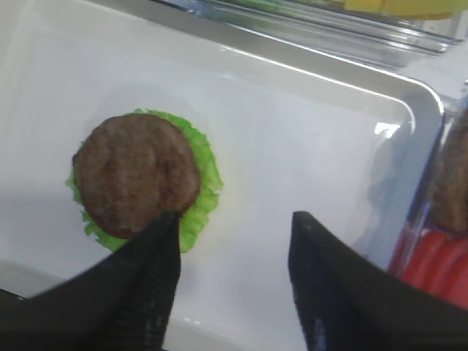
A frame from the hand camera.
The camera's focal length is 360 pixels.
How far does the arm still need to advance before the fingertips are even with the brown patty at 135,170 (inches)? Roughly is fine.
approx. 6 in
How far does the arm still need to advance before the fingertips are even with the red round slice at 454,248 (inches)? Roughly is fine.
approx. 4 in
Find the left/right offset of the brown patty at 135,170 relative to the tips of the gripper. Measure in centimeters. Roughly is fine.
left by 7 cm
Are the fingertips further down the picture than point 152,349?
no
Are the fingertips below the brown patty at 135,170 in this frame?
yes
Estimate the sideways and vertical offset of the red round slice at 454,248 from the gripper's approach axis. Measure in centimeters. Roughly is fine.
right by 15 cm, then down by 7 cm
